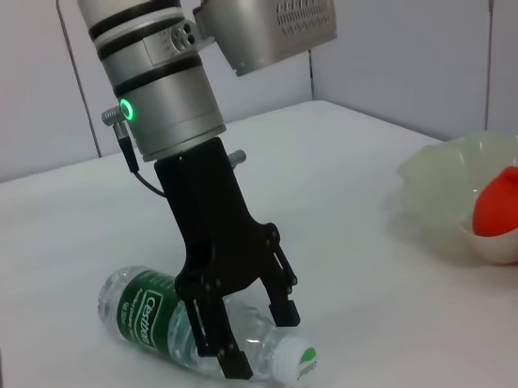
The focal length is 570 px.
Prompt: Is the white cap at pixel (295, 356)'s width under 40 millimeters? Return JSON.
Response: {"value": true}

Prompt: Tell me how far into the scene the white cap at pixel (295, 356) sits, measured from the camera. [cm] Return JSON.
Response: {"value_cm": 37.0}

